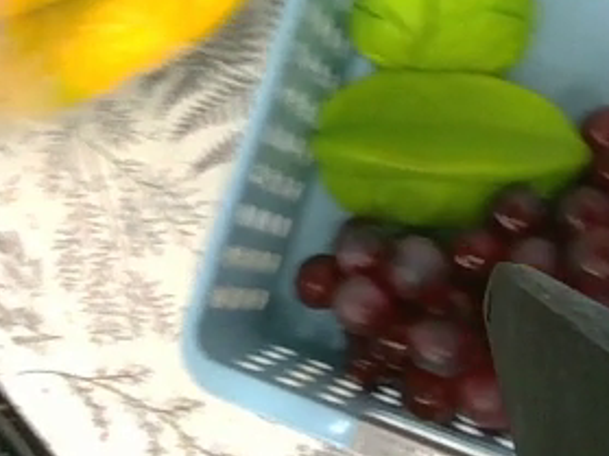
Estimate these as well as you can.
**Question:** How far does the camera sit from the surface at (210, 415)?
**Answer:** 40 cm.

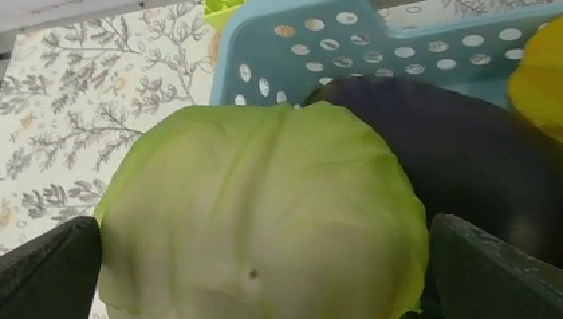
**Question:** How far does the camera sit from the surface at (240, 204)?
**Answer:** 13 cm.

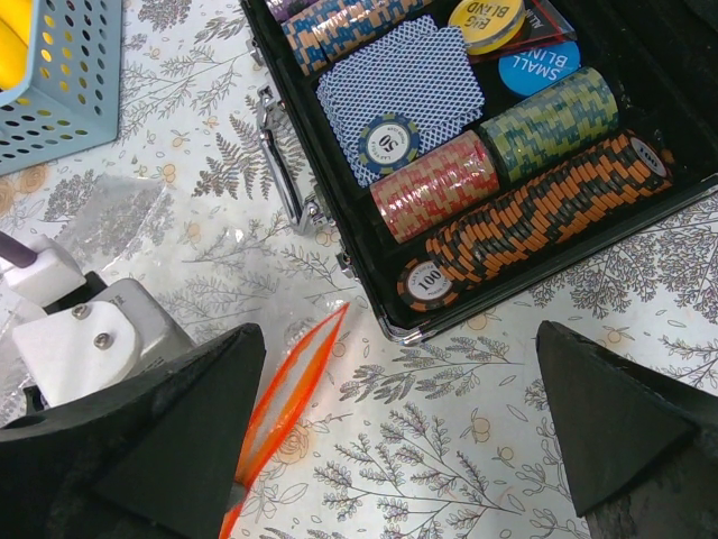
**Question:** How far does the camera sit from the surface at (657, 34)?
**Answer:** 26 cm.

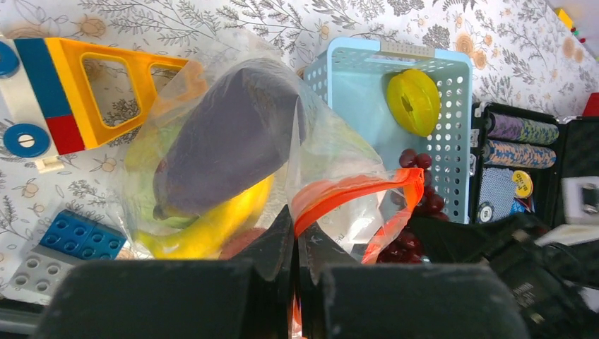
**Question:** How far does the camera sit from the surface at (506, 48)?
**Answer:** 53 cm.

